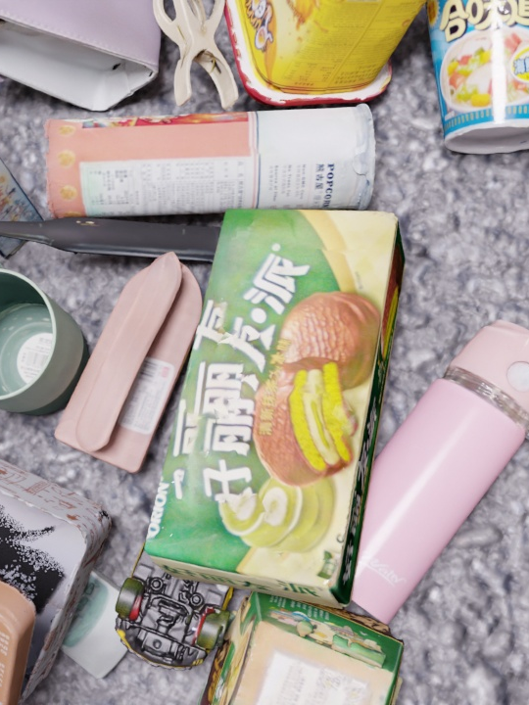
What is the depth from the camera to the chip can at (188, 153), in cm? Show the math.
Edges: (46, 169), (374, 155)
Actual size across the view: about 22.3 cm
Size in pixels = sqrt((374 - 46)^2 + (169 - 155)^2) = 328 px
Focal length: about 900 px
Depth = focal length * actual size / size in pixels = 900 * 22.3 / 328 = 61.2 cm
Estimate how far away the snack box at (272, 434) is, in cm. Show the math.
Edges: (312, 210), (249, 590)
Actual size across the view: about 23.9 cm
Size in pixels = sqrt((312 - 249)^2 + (590 - 210)^2) = 385 px
Depth = focal length * actual size / size in pixels = 900 * 23.9 / 385 = 55.9 cm
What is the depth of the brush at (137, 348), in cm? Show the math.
Edges: (179, 259), (94, 457)
Actual size across the view: about 14.5 cm
Size in pixels = sqrt((179 - 94)^2 + (457 - 259)^2) = 215 px
Depth = focal length * actual size / size in pixels = 900 * 14.5 / 215 = 60.7 cm
